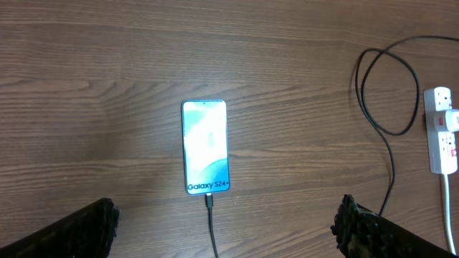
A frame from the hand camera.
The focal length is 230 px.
how much to nudge the hand left or right for the phone @ 203,112
In cm, please. Tell me briefly.
Answer:
4.6 centimeters to the left, approximately.
